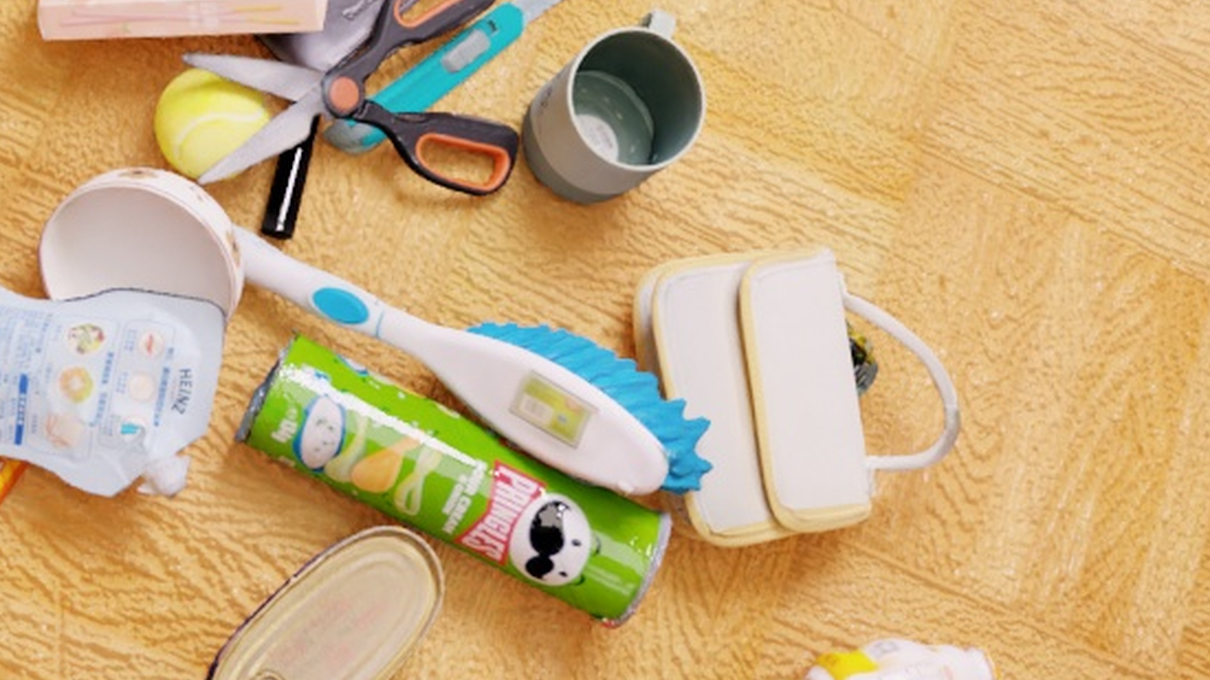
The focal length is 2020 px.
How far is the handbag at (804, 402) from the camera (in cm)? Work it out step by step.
Edges: (645, 367), (946, 369)
True size across the line of sight ≈ 17.2 cm
Size in pixels = √((946 - 645)² + (369 - 367)²) = 301 px
Depth = focal length × true size / size in pixels = 2020 × 17.2 / 301 = 115.4 cm
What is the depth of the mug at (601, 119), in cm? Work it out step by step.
Edges: (529, 170), (694, 63)
True size across the line of sight ≈ 11.5 cm
Size in pixels = √((694 - 529)² + (170 - 63)²) = 197 px
Depth = focal length × true size / size in pixels = 2020 × 11.5 / 197 = 117.9 cm
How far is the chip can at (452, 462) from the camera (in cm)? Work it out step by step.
Edges: (260, 382), (653, 578)
True size across the line of sight ≈ 24.2 cm
Size in pixels = √((653 - 260)² + (578 - 382)²) = 439 px
Depth = focal length × true size / size in pixels = 2020 × 24.2 / 439 = 111.4 cm
